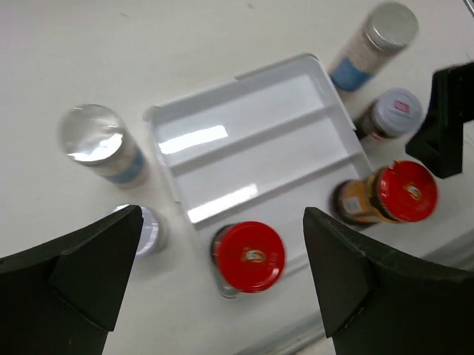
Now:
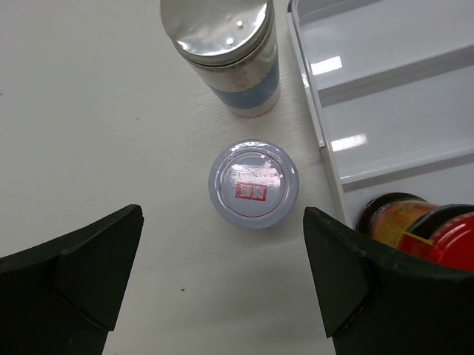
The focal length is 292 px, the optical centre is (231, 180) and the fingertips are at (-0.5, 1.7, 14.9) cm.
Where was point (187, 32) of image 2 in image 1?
[76, 149]
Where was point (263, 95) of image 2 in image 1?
[134, 173]
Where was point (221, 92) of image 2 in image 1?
[105, 176]
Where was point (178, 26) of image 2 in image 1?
[70, 146]
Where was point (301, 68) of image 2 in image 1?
[158, 154]
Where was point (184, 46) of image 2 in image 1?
[75, 157]
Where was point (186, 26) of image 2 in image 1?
[75, 146]
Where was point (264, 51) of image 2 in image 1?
[126, 149]
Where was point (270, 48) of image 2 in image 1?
[130, 150]
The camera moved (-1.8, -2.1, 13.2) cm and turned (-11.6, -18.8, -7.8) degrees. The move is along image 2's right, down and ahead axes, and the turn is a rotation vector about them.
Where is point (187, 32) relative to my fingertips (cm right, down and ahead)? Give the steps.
Same point in image 1: (76, 149)
Lens distortion: small
Corrected for the turn = (76, 149) rotated by (11.6, 18.8, 7.8) degrees = (189, 80)
Shift in y = 80 - 32 = 48 px
Pixels from centre = 80 - 180 = -100 px
Depth = (focal length · move down - pixels from centre · move ahead) / shift = (292 · (-2.1) - (-100) · 13.2) / 48 = (-613.2 - (-1320)) / 48 = 706.8 / 48 = 14.7 cm
Right of the camera = (x - centre x) · depth / focal length = (187 - 231) · 14.7 / 292 = -2.2 cm
Down from the camera = (y - centre y) · depth / focal length = (32 - 180) · 14.7 / 292 = -7.5 cm
Offset = (right, down, depth) - fingertips = (-2.2, -7.5, 14.7) - (-0.5, 1.7, 14.9) = (-1.7, -9.2, -0.2) cm
Between the fingers? no
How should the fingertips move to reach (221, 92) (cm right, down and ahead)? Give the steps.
Same point in image 1: (105, 176)
Lens distortion: small
Corrected for the turn = (105, 176) rotated by (11.6, 18.8, 7.8) degrees = (211, 108)
Shift in y = 108 - 92 = 16 px
Pixels from centre = 108 - 180 = -72 px
Depth = (focal length · move down - pixels from centre · move ahead) / shift = (292 · (-2.1) - (-72) · 13.2) / 16 = (-613.2 - (-950.4)) / 16 = 337.2 / 16 = 21.1 cm
Right of the camera = (x - centre x) · depth / focal length = (221 - 231) · 21.1 / 292 = -0.7 cm
Down from the camera = (y - centre y) · depth / focal length = (92 - 180) · 21.1 / 292 = -6.4 cm
Offset = (right, down, depth) - fingertips = (-0.7, -6.4, 21.1) - (-0.5, 1.7, 14.9) = (-0.2, -8.1, 6.2) cm
Between the fingers? no
